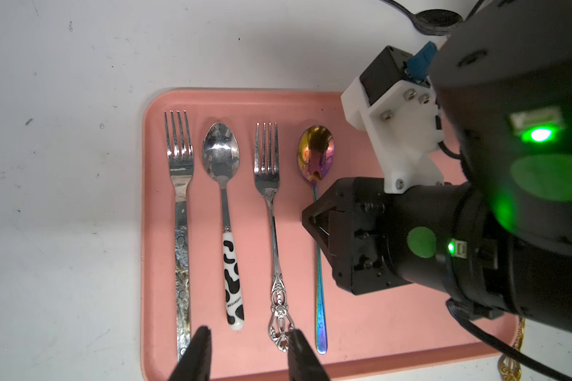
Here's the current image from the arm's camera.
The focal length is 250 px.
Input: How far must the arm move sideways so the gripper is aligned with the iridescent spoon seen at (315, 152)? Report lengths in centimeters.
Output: right: 6.3 centimetres
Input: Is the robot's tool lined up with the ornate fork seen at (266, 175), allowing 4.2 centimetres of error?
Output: yes
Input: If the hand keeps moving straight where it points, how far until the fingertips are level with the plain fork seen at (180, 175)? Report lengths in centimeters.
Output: approximately 16.5 centimetres
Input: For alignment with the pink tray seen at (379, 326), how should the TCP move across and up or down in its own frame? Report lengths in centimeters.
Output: right: 13.0 centimetres; down: 13.4 centimetres
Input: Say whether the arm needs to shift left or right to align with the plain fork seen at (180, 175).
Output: left
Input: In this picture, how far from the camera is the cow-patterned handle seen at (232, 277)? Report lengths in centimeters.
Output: approximately 22.5 centimetres
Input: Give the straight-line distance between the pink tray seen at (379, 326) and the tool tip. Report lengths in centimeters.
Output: approximately 21.4 centimetres
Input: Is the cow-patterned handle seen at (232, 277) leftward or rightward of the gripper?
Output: left
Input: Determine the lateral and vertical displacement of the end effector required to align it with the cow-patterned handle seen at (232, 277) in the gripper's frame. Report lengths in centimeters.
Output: left: 1.8 centimetres; down: 7.4 centimetres
